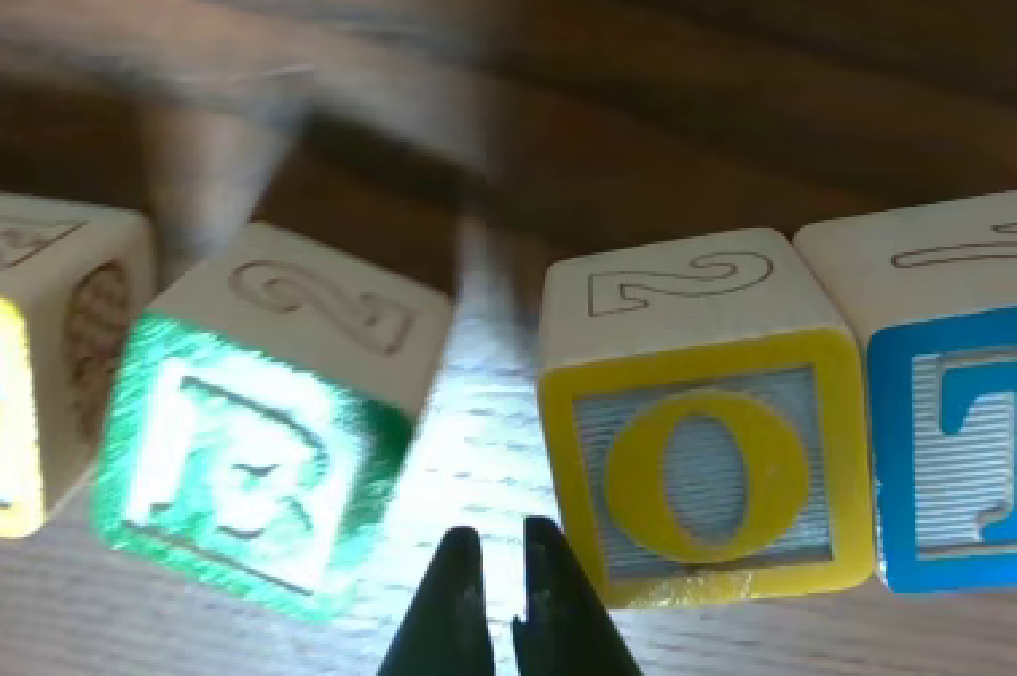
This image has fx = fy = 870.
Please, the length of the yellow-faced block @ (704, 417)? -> About 4.0 centimeters
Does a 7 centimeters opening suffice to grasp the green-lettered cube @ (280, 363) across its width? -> Yes
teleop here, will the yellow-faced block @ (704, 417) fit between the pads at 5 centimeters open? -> Yes
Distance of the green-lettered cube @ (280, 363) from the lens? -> About 8.6 centimeters
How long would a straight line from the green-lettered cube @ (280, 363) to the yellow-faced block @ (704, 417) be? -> About 4.1 centimeters
